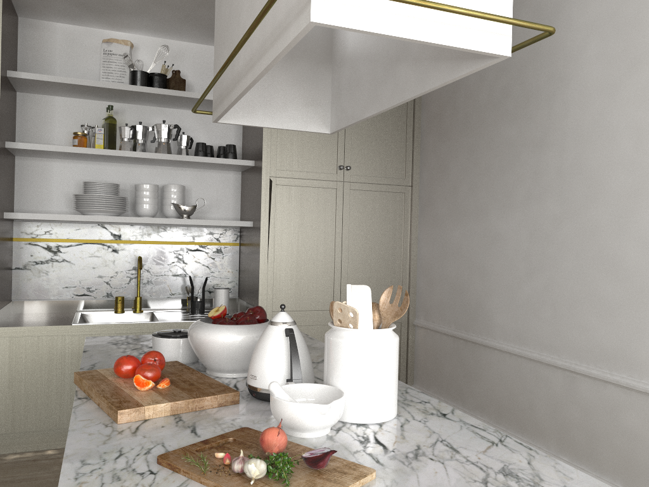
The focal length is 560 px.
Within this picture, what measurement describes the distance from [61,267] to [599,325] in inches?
115

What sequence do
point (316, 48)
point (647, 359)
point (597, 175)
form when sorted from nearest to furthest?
1. point (316, 48)
2. point (647, 359)
3. point (597, 175)

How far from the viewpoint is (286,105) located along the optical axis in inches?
72.0

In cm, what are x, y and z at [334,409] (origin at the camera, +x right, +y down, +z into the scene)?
(2, 34, 114)

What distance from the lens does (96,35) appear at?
11.2ft

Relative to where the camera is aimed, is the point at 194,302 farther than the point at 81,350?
Yes

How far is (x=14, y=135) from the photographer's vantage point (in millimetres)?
3225

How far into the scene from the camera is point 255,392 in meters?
1.39

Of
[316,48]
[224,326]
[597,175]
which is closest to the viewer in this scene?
[224,326]

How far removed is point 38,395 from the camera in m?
2.87

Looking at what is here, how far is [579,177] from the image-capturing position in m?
2.41

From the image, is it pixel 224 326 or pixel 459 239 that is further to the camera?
pixel 459 239

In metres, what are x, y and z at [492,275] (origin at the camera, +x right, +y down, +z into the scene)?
(0.88, 0.17, 2.94)

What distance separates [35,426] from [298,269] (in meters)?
1.62

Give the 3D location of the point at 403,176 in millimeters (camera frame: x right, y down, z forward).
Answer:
(511, -433, 3638)

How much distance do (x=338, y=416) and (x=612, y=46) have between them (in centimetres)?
196

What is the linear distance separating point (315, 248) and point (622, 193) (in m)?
1.74

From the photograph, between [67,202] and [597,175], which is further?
[67,202]

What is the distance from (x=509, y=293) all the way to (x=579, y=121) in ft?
2.90

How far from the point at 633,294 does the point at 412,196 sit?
1674mm

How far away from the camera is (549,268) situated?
256 centimetres

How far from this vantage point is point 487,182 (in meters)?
2.99

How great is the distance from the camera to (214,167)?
3544 millimetres
